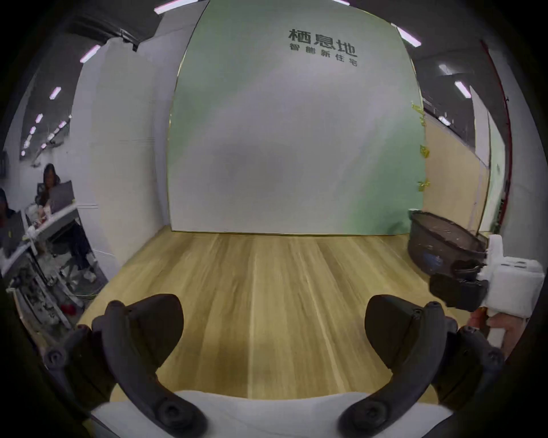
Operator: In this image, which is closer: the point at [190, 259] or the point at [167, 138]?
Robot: point at [190, 259]
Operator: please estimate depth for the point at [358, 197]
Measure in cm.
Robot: 56.8
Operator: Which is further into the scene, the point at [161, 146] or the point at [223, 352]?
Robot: point at [161, 146]
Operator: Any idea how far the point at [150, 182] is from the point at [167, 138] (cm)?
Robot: 17.3
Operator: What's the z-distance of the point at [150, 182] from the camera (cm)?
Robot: 46.8
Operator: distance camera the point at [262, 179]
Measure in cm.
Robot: 53.1
